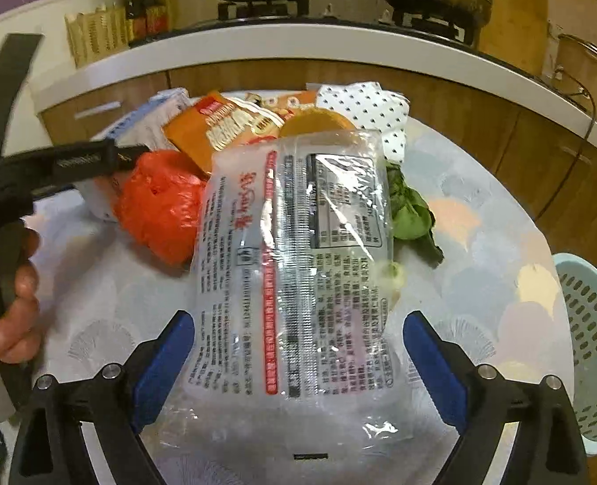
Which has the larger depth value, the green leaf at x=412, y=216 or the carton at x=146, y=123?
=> the carton
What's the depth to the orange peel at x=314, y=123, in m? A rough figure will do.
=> ~0.15 metres
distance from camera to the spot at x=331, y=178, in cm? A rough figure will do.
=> ~11 centimetres
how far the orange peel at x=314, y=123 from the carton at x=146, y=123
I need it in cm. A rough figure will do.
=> ~14 centimetres
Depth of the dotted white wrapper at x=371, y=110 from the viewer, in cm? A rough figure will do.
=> ~21 centimetres
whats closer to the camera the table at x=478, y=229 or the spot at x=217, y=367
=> the spot at x=217, y=367
